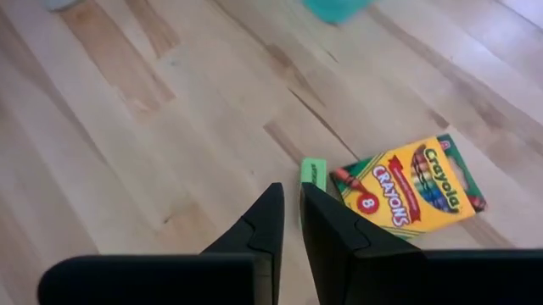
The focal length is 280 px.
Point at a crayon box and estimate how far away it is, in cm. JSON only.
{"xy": [421, 195], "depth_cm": 22.5}
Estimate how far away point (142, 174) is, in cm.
25.2
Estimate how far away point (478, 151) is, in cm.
24.3
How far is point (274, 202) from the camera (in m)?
0.087
